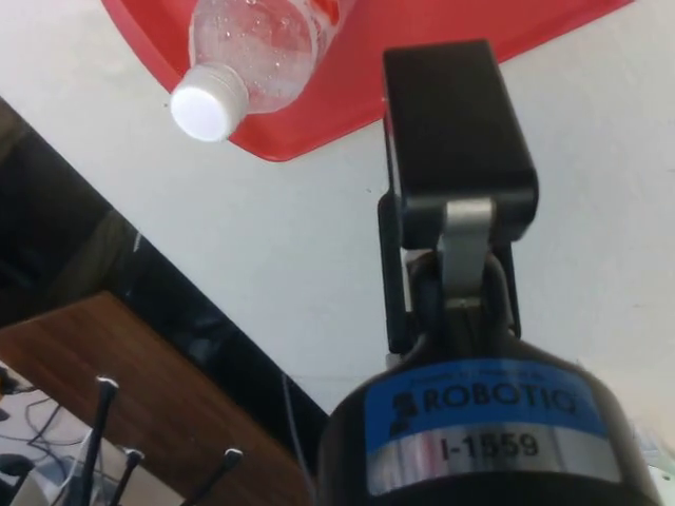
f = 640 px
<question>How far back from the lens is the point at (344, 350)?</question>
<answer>0.806 m</answer>
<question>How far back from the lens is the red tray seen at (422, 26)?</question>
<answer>0.476 m</answer>
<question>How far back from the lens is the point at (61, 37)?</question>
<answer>0.572 m</answer>
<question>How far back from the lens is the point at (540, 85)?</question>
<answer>0.489 m</answer>
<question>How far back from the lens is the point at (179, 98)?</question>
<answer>0.297 m</answer>
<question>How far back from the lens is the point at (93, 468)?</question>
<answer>1.058 m</answer>
